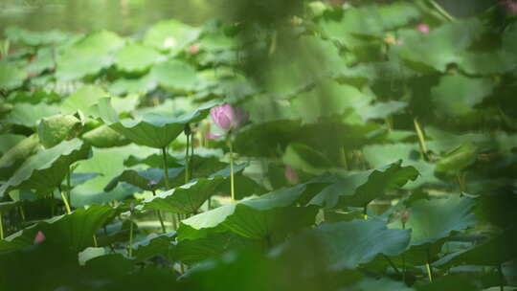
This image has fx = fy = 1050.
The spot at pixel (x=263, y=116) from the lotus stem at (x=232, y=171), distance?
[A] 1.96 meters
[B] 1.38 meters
A
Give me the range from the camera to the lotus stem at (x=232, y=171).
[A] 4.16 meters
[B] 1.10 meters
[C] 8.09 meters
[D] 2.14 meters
A
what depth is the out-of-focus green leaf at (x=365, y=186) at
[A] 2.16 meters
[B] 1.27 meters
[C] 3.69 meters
C
